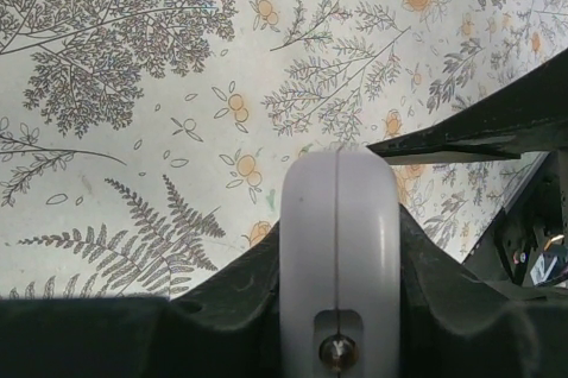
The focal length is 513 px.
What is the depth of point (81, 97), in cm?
23.3
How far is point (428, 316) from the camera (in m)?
0.07
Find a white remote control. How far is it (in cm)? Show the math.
Position in the image: (340, 214)
Endpoints: (279, 288), (400, 288)
Span in pixels = 400 - 279 = 121 px
True span ≈ 1.7 cm
Distance from the camera = focal length · true span / span in pixels = 513 · 1.7 / 121 = 7.2 cm
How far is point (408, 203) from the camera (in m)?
0.40
